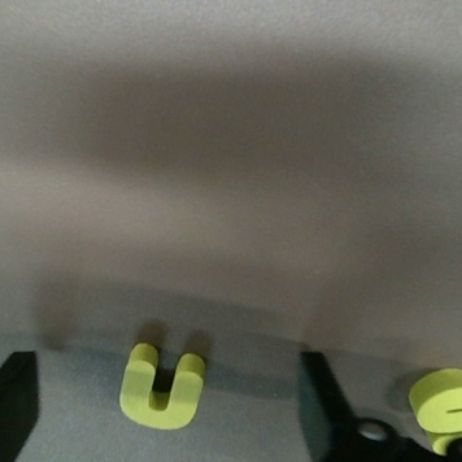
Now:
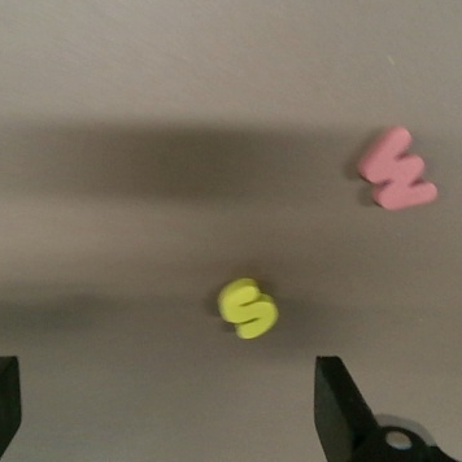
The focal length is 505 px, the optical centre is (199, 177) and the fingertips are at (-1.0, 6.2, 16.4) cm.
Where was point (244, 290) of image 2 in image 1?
[459, 392]
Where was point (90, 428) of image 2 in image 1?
out of view
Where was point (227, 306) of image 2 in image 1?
[426, 406]
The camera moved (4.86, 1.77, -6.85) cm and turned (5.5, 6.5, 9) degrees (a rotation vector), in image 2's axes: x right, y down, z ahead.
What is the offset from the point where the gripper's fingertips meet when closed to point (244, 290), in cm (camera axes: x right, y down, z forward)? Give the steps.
Match in image 1: (459, 392)
Lens distortion: small
Corrected for the turn = (459, 392) rotated by (-5.5, -6.5, -9) degrees = (432, 399)
Parallax in x = 432 - 244 = 188 px
Pixels from centre = 432 - 199 = 233 px
Depth = (focal length * move right - pixels from centre * move ahead) / parallax = (505 * 4.86 - 233 * (-6.85)) / 188 = (2454.3 - (-1596.05)) / 188 = 4050.35 / 188 = 21.5 cm
Right of the camera = (x - centre x) * depth / focal length = (244 - 199) * 21.5 / 505 = 1.9 cm
Down from the camera = (y - centre y) * depth / focal length = (290 - 177) * 21.5 / 505 = 4.8 cm
Offset = (right, down, depth) - fingertips = (1.9, 4.8, 21.5) - (-1.0, 6.2, 16.4) = (2.9, -1.4, 5.1) cm
Would closing now pinch that exact spot? no
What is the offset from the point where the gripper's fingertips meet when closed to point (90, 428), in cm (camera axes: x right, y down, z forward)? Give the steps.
Match in image 1: out of view, so can't triangulate
Depth: about 23.0 cm
Right of the camera: about -5.1 cm
Down from the camera: about 11.6 cm
Offset = (right, down, depth) - fingertips = (-5.1, 11.6, 23.0) - (-1.0, 6.2, 16.4) = (-4.1, 5.4, 6.6) cm
Would closing now pinch that exact spot? no
